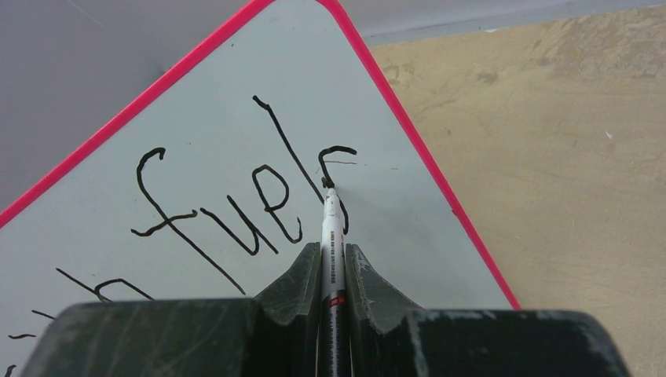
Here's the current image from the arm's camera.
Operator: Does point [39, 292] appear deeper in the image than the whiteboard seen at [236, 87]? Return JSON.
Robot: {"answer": true}
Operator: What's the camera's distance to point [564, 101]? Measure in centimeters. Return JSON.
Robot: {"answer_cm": 33.8}
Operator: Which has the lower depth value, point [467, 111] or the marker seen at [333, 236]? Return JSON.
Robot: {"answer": "marker seen at [333, 236]"}
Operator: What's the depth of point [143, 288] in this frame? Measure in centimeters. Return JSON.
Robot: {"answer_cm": 22.3}
